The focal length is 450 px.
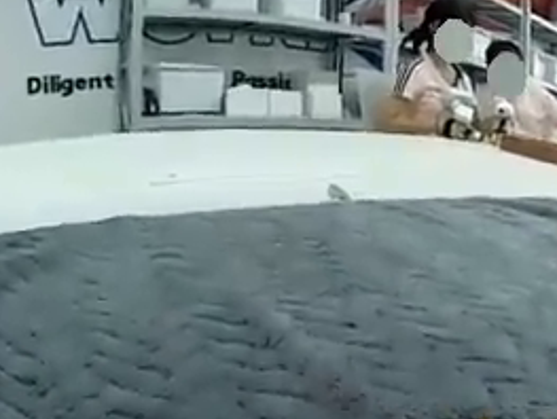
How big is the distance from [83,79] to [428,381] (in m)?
2.721

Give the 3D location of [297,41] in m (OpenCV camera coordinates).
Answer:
(0.149, -1.187, 3.001)

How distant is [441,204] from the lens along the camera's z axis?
0.468m

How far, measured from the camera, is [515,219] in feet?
1.446

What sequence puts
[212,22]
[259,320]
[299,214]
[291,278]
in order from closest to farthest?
1. [259,320]
2. [291,278]
3. [299,214]
4. [212,22]

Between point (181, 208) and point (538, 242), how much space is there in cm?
33.1

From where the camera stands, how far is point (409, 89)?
1.650m

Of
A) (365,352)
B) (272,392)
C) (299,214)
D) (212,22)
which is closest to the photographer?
(272,392)

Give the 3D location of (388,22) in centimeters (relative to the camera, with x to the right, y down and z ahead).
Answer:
(68.6, -115.8, 253.2)

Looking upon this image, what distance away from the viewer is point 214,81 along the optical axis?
7.981 ft

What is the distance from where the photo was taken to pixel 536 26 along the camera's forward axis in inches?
135.51

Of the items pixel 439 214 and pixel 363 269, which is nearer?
pixel 363 269

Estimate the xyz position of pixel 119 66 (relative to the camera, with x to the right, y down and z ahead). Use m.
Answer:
(-0.941, -0.892, 2.514)

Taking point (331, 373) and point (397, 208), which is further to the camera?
point (397, 208)

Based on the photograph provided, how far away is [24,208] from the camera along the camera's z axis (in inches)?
14.95

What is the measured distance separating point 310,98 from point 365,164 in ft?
7.043

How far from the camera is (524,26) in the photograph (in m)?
3.145

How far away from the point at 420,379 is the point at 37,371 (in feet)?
0.512

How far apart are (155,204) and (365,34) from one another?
242.4 centimetres

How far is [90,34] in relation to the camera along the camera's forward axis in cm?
238.7

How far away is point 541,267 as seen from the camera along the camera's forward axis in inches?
11.91

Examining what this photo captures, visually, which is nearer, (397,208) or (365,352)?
(365,352)

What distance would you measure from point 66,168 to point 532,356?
1.948 feet
